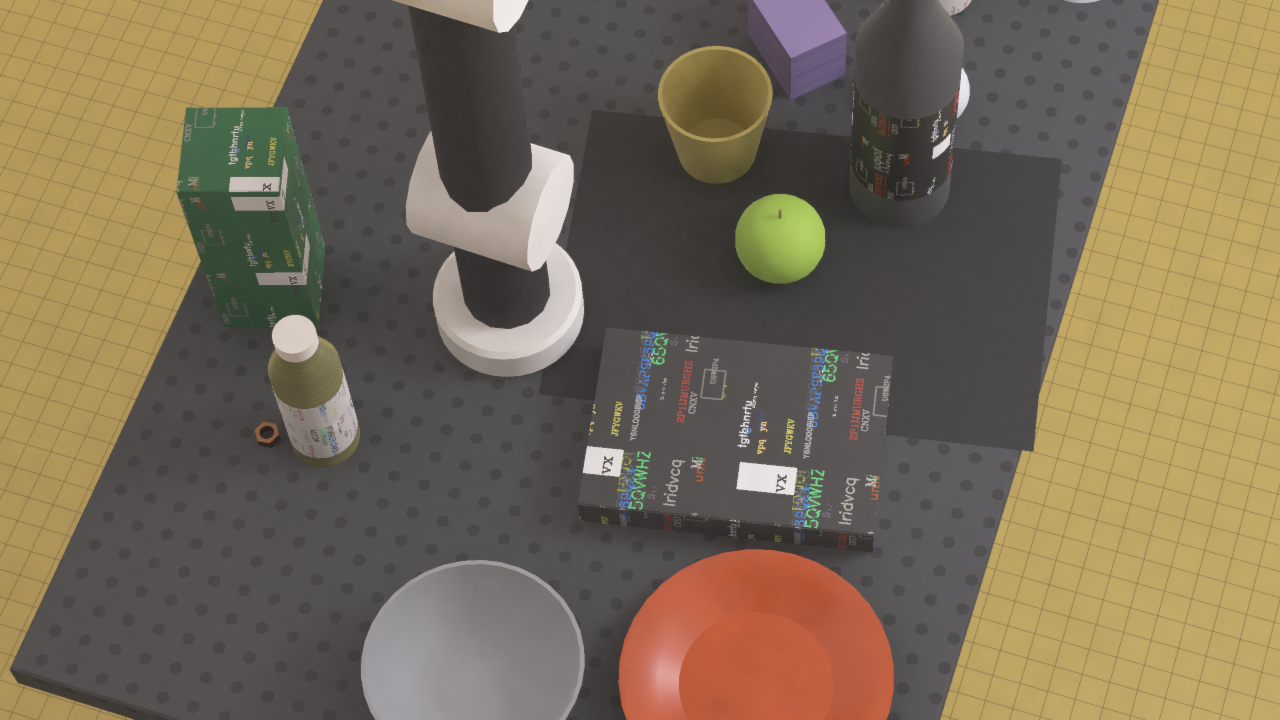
the depth at the nut at (265, 428)? Give it in meters. The distance between the lens and the nut at (265, 428) is 2.07 m.
the depth at the block at (798, 42)? Give it in meters. The distance between the lens and the block at (798, 42) is 2.15 m.
the depth at the bottle at (312, 394)? Give it in meters. The distance between the lens and the bottle at (312, 394) is 1.96 m.
the depth at the spot at (745, 406)? Give it in meters. The distance between the lens and the spot at (745, 406) is 2.04 m.
